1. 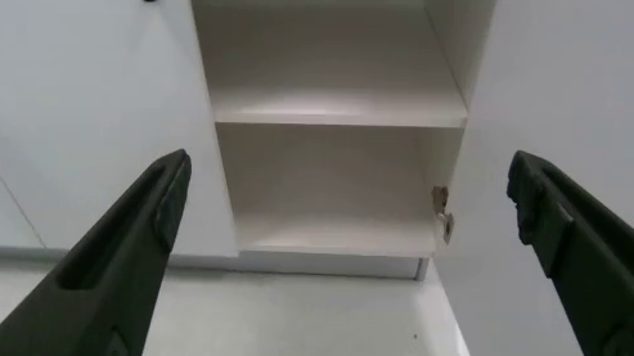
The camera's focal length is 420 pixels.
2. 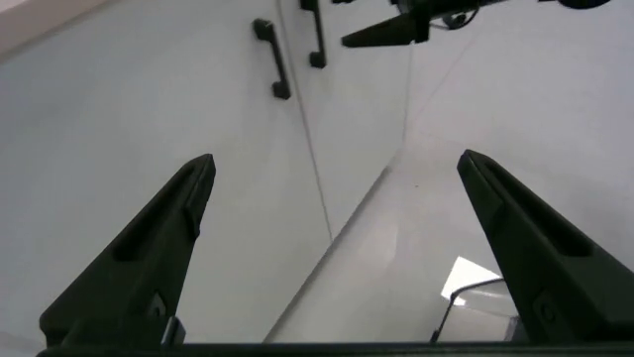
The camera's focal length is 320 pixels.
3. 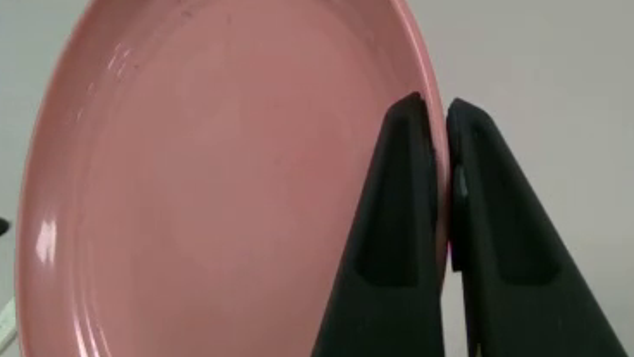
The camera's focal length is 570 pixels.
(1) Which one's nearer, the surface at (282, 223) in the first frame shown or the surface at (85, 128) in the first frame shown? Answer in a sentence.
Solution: Looking at the surface at (282, 223) in the first frame shown and the surface at (85, 128) in the first frame shown, what sits nearer the lens is the surface at (85, 128) in the first frame shown.
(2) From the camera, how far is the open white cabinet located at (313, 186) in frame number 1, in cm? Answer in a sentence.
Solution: The distance from the camera to the open white cabinet located at (313, 186) in frame number 1 is 87.1 cm.
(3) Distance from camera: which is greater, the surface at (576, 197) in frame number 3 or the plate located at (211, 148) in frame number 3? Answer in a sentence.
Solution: Of the surface at (576, 197) in frame number 3 and the plate located at (211, 148) in frame number 3, the camera is farther from the surface at (576, 197) in frame number 3.
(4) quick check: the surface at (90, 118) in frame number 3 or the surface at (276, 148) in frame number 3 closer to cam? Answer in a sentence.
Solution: From the camera's viewpoint, the closer of the surface at (90, 118) in frame number 3 and the surface at (276, 148) in frame number 3 is the surface at (276, 148) in frame number 3.
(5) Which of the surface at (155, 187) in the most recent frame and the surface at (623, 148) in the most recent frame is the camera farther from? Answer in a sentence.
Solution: For the surface at (155, 187) in the most recent frame versus the surface at (623, 148) in the most recent frame, the deeper object is the surface at (623, 148) in the most recent frame.
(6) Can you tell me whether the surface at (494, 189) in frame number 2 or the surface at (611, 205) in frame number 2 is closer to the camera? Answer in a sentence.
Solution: Between the surface at (494, 189) in frame number 2 and the surface at (611, 205) in frame number 2, the one closer to the camera is the surface at (494, 189) in frame number 2.
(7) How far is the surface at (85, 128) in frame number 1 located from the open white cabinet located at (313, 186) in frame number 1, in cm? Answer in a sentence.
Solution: From the surface at (85, 128) in frame number 1 to the open white cabinet located at (313, 186) in frame number 1 it is 42.6 cm.
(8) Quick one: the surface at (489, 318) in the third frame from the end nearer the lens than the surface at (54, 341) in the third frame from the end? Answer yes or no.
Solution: No.
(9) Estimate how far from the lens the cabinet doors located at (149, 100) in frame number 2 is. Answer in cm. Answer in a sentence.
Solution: The camera depth at the cabinet doors located at (149, 100) in frame number 2 is 29.9 cm.
